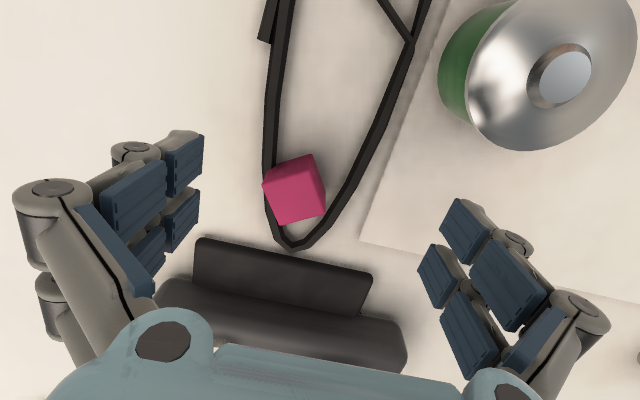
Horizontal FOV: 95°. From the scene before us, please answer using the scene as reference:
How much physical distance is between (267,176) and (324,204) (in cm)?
4.1

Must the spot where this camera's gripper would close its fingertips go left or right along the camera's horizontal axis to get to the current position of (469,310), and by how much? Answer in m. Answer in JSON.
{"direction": "right", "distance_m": 0.058}

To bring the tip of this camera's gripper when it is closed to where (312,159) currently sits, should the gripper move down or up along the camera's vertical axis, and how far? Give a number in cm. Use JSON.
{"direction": "up", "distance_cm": 3.2}

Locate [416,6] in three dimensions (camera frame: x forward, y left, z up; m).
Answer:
(0.167, -0.054, 0.109)

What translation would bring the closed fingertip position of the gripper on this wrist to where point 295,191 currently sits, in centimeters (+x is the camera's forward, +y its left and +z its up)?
(3.6, 1.7, 1.0)

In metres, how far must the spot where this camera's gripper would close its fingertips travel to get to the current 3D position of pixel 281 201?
0.047

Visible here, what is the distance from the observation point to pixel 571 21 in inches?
4.69

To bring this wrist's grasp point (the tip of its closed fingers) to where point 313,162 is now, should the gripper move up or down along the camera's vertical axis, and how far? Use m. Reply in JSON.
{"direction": "up", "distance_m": 0.030}

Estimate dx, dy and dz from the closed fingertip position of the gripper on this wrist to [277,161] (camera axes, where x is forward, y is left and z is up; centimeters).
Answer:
(6.2, 3.2, 3.2)

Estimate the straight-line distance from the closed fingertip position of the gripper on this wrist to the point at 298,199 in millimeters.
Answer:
42

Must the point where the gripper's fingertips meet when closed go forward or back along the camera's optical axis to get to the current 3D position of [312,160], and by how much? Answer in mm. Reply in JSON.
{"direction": "forward", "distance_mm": 48}

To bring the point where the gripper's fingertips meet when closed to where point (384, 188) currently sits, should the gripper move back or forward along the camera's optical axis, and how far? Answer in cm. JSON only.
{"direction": "forward", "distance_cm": 6.5}

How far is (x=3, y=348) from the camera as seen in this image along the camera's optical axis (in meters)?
0.314

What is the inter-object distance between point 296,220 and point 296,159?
0.139 ft

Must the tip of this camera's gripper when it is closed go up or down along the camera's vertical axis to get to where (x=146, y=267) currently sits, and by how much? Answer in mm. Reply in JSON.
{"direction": "down", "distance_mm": 19}

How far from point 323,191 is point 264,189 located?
0.044 metres

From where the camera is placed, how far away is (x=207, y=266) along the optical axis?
24.2cm

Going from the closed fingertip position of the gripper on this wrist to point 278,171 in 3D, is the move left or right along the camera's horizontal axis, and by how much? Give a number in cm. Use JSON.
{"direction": "left", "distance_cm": 2.8}

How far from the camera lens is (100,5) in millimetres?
169

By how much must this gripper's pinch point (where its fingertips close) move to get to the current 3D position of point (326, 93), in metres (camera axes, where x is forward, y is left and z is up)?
(0.040, -0.003, 0.073)
